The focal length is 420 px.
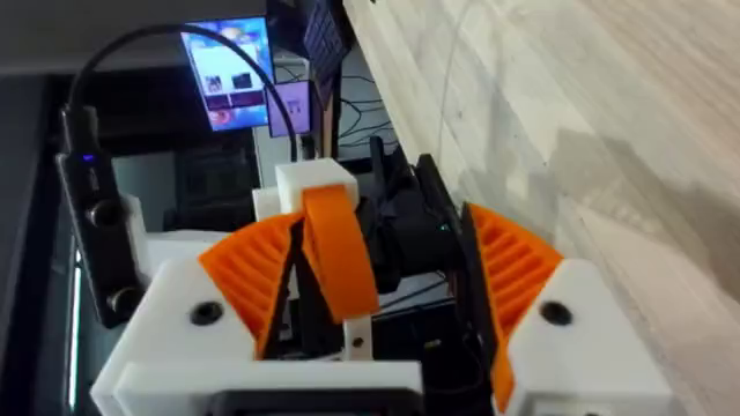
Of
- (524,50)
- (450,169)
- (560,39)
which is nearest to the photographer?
(560,39)

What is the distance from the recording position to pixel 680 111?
0.623ft

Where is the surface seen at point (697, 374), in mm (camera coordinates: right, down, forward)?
(155, 83, 203)

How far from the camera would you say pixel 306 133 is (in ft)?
8.220

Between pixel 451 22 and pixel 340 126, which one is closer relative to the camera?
pixel 451 22

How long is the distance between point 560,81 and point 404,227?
20.4cm

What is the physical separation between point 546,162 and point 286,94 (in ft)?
6.998

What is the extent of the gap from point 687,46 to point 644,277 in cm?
11.6

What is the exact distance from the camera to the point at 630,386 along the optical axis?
0.312ft

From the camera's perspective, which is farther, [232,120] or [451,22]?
[232,120]

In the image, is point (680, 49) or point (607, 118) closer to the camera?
point (680, 49)

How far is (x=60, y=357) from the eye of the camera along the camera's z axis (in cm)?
257.6

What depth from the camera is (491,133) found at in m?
0.347

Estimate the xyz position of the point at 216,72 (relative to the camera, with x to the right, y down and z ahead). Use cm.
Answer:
(-83.0, -68.2, 221.5)

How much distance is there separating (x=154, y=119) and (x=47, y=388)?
6.075 ft

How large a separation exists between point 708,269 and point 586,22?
14.1 cm

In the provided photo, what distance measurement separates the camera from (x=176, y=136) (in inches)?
126.47

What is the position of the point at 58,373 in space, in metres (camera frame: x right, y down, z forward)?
(-1.905, 1.035, 2.539)

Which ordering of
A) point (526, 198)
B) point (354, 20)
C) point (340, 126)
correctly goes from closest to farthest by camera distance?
point (526, 198)
point (354, 20)
point (340, 126)

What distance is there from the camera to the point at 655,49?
0.197 m

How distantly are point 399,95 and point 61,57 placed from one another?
2.489m

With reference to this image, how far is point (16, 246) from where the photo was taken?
88.60 inches

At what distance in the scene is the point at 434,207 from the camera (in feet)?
1.475
